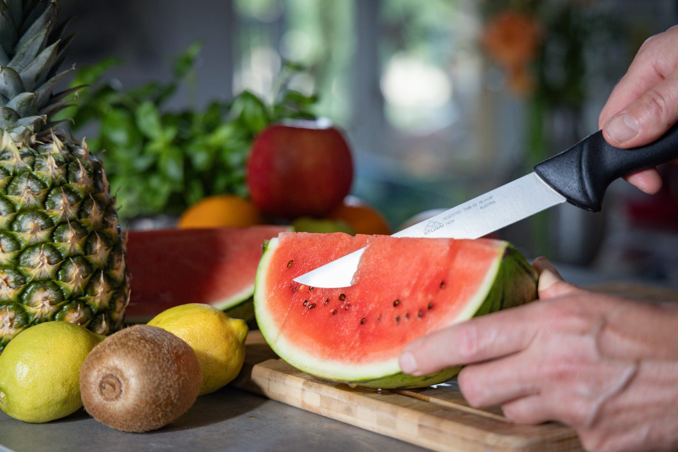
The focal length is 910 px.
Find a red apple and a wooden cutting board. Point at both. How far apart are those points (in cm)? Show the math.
Red apple: at (300, 170), depth ≈ 71.1 cm
Wooden cutting board: at (399, 409), depth ≈ 43.4 cm
Difference in the image plane ≈ 14.4 cm
Depth difference = 71.1 - 43.4 = 27.7 cm
Total distance = sqrt(difference in the image plane^2 + depth difference^2) = sqrt(14.4^2 + 27.7^2) = 31.2 cm
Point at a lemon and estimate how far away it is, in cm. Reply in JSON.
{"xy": [208, 340], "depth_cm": 47.3}
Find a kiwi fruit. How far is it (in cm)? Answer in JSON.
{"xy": [140, 379], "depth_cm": 41.5}
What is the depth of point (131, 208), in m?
0.788
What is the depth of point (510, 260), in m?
0.423
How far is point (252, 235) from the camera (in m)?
0.671
